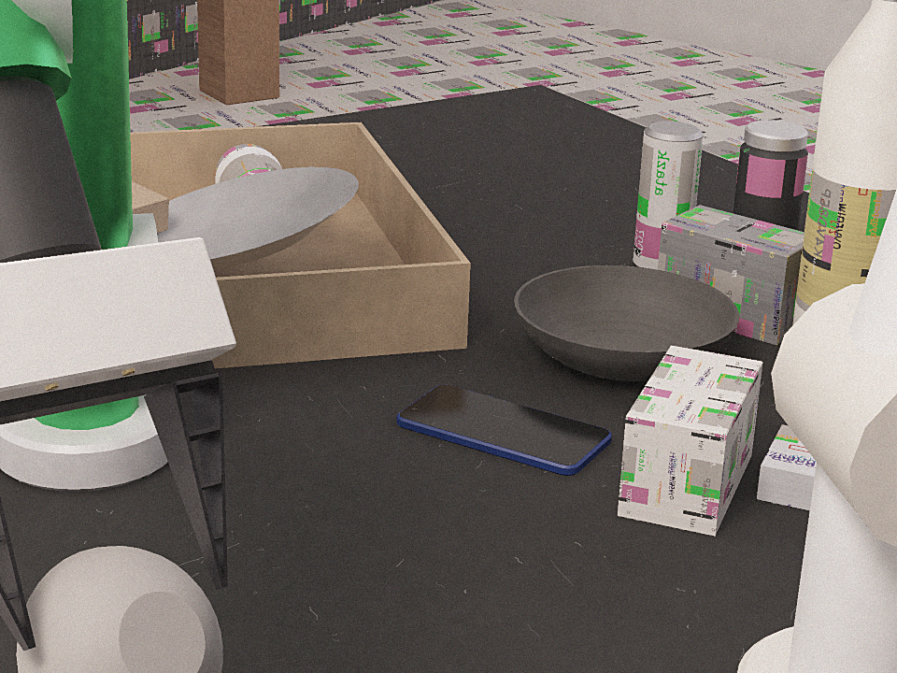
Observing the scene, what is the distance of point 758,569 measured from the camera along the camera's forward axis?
1.083 metres

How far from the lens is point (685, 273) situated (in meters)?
1.446

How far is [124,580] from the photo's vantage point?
24.61 inches

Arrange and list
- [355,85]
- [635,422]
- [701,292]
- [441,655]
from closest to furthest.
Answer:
[441,655] → [635,422] → [701,292] → [355,85]

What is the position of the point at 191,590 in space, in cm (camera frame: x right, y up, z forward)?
(-9.8, -9.7, 64.3)

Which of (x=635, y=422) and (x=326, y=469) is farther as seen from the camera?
(x=326, y=469)

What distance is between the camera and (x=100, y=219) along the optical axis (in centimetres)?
108.3

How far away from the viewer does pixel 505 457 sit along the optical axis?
120.9cm

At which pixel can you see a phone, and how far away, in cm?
(505, 429), 123.5 cm

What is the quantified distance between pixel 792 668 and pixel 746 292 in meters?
0.558

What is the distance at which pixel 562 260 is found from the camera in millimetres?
1579

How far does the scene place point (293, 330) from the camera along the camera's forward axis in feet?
4.391

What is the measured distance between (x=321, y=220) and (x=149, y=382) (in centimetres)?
72.0

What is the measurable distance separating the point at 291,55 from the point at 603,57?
0.881 metres

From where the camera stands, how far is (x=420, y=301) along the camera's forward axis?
1358 millimetres

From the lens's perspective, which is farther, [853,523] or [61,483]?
[61,483]

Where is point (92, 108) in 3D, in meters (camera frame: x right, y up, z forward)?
(-0.218, 0.140, 1.035)

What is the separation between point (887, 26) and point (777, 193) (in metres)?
0.254
